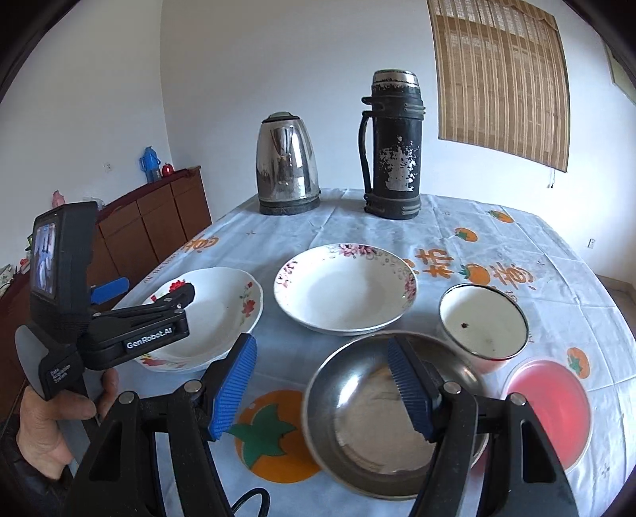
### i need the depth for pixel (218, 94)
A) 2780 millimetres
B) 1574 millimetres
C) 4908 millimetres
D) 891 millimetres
B

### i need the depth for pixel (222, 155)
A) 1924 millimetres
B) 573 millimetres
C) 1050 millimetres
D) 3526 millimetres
A

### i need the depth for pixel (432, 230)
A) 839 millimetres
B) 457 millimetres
B

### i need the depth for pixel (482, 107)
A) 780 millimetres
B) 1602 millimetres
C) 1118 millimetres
C

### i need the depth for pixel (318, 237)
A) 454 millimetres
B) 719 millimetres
A

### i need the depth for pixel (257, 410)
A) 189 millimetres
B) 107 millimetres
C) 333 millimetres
A

